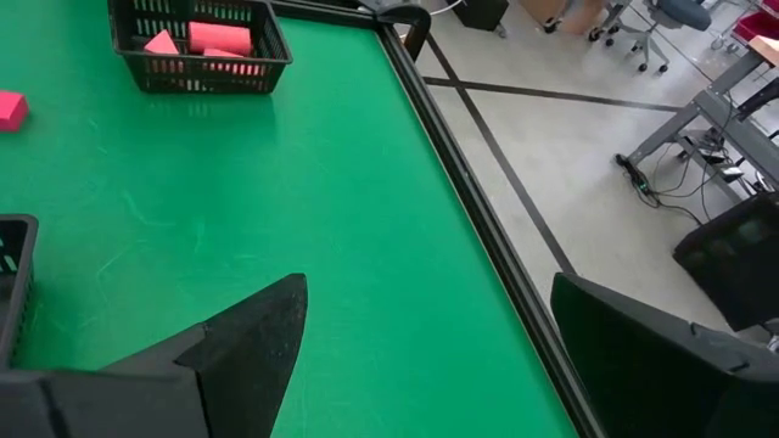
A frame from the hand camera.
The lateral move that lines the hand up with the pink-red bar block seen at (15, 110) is 31 cm left.
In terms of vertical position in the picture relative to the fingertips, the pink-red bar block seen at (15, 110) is further up.
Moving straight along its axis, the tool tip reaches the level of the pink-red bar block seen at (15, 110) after 22 cm.
